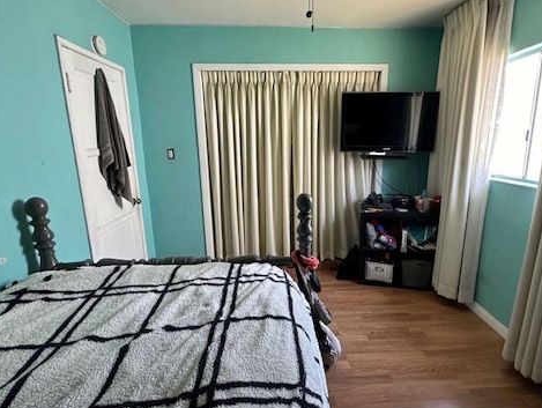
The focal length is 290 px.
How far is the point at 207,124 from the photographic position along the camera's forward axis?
306 cm

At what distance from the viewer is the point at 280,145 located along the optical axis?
10.2 ft

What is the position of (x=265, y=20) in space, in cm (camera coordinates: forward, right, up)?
(270, -4, 172)

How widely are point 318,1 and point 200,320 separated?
8.05 feet

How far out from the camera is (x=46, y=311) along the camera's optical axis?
125 centimetres

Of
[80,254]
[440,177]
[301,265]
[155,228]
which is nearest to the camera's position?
[301,265]

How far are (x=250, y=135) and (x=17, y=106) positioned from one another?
72.4 inches

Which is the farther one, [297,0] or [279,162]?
[279,162]

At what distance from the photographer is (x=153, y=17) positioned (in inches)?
106

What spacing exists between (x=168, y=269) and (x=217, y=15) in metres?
2.26

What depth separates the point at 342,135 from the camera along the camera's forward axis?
2898 mm

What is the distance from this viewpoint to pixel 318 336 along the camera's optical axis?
181 centimetres

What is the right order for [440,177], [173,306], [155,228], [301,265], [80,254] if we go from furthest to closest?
[155,228] > [440,177] > [80,254] > [301,265] > [173,306]

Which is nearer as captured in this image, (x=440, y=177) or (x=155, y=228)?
(x=440, y=177)

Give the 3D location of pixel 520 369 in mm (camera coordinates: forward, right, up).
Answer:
(1648, 1520, -1002)

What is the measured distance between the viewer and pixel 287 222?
3224 millimetres

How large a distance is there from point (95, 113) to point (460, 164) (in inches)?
117

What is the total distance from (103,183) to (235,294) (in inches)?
67.7

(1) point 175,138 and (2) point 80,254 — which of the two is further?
(1) point 175,138

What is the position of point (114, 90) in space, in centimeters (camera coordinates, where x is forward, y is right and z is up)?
(264, -135, 99)

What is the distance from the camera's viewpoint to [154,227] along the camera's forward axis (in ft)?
10.8

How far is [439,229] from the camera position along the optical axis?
8.33 feet

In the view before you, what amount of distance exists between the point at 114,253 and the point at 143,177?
35.3 inches
